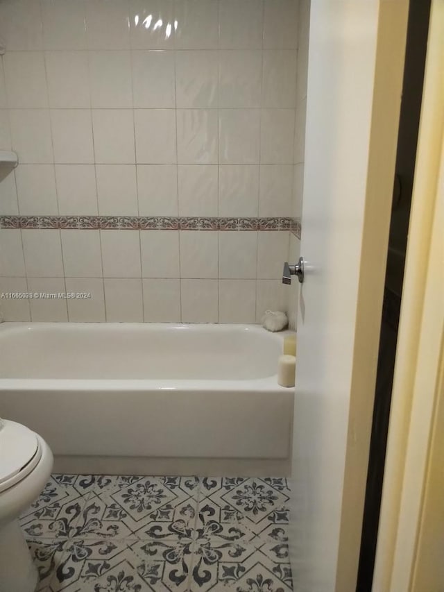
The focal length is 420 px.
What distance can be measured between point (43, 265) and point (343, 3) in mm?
2131

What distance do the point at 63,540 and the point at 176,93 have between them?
2.06m

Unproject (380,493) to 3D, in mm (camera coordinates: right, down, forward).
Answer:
(239, 298, 630)

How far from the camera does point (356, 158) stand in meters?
0.58

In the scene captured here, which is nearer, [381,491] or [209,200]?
[381,491]

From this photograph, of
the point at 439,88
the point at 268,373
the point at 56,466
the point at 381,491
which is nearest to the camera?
the point at 439,88

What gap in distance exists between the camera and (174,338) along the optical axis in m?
2.42

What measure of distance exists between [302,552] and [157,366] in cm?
148

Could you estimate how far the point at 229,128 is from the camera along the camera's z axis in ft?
7.16

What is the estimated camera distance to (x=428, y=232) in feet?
1.46

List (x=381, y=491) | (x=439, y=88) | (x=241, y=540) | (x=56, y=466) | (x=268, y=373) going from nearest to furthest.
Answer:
(x=439, y=88) < (x=381, y=491) < (x=241, y=540) < (x=56, y=466) < (x=268, y=373)

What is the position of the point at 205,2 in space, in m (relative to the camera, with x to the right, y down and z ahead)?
(-0.08, -1.44, 2.04)

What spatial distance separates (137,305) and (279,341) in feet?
2.80

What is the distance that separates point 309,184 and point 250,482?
4.39 feet

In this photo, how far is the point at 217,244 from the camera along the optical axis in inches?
92.2

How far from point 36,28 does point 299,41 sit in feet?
4.33

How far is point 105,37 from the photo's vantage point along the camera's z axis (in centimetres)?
210

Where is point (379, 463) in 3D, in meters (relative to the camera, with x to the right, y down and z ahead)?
(0.23, 0.25, 0.62)

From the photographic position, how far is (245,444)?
1777 millimetres

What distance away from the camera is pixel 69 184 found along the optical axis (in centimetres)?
228

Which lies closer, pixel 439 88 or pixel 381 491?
pixel 439 88

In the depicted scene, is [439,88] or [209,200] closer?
[439,88]

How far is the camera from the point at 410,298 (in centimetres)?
47
